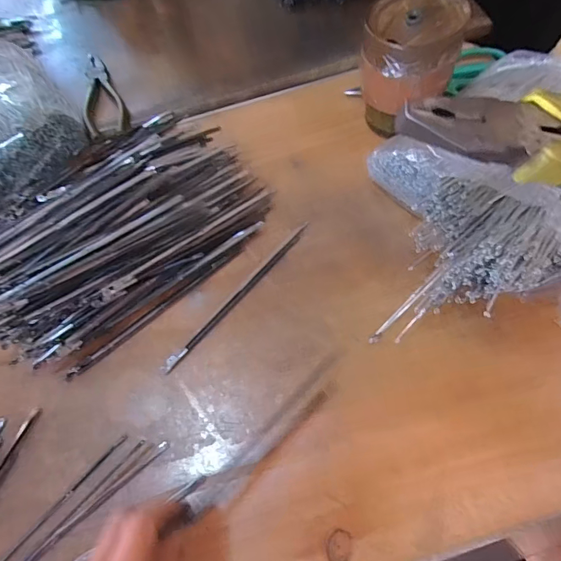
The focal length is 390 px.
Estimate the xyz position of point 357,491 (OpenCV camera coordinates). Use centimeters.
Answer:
(5.4, 15.0, 27.8)

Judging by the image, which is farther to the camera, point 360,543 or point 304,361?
point 304,361

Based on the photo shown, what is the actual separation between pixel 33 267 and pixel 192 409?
0.17m

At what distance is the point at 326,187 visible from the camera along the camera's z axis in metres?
0.40

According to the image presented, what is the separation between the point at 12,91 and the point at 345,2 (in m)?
0.42

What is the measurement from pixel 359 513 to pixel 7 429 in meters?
0.28

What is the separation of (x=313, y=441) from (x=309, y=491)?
34 millimetres

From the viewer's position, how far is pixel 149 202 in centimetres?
35.8

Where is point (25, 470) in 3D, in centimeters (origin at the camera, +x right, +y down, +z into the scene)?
(-19.8, 14.7, 30.4)

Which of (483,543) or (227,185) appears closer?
(483,543)

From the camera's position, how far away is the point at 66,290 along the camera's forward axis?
0.32m

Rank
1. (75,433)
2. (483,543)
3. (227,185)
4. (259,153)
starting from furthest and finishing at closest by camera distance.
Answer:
(259,153) → (227,185) → (75,433) → (483,543)

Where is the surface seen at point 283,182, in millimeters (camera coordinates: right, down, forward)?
(3, -103, 411)

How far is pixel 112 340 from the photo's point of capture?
344 mm

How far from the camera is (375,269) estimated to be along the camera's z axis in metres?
0.35

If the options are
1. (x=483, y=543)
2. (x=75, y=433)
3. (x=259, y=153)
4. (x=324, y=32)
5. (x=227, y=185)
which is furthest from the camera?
(x=324, y=32)

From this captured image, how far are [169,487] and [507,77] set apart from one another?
1.498ft

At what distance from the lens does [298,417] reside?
0.988 feet

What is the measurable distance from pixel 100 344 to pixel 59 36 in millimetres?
493

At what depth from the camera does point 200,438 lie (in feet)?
1.00

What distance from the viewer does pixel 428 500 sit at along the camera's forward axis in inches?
10.65

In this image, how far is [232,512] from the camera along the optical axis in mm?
277
